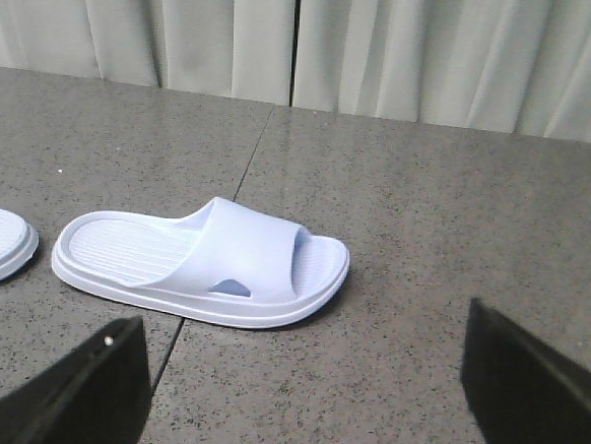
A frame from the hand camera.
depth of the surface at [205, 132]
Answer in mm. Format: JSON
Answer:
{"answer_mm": 652}
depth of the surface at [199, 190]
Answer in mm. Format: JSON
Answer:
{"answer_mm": 538}
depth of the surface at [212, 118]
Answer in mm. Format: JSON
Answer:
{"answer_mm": 689}
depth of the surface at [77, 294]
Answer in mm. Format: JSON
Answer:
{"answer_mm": 400}
